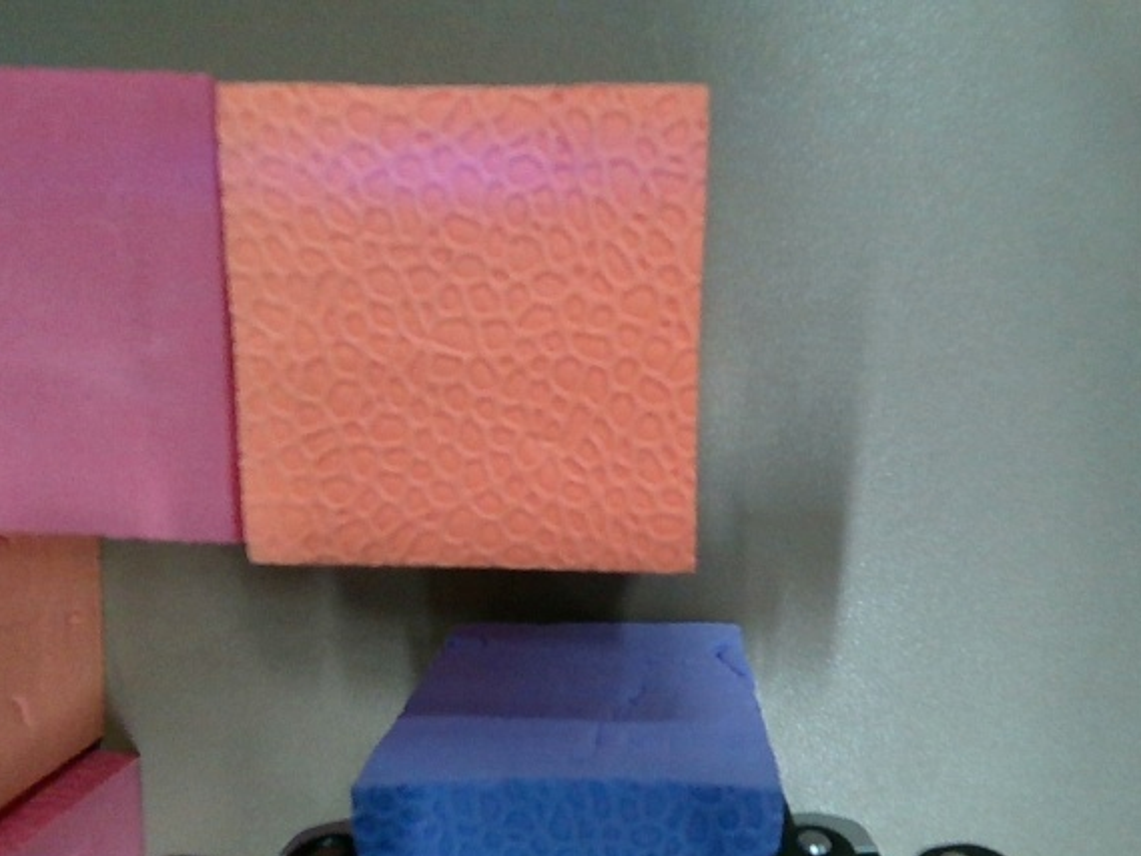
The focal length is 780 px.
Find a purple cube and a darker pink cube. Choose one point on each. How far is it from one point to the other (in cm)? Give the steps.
Purple cube: pixel (570, 802), depth: about 10.4 cm
Darker pink cube: pixel (107, 303), depth: about 9.8 cm
Gap across the image: about 8.8 cm
Depth gap = 10.4 - 9.8 = 0.6 cm
Total distance = sqrt(gap across the image^2 + depth gap^2) = sqrt(8.8^2 + 0.6^2) = 8.8 cm
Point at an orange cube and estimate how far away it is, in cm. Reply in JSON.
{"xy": [464, 323], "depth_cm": 9.6}
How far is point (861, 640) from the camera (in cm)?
16.8
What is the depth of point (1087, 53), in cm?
14.8
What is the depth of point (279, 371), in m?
0.098
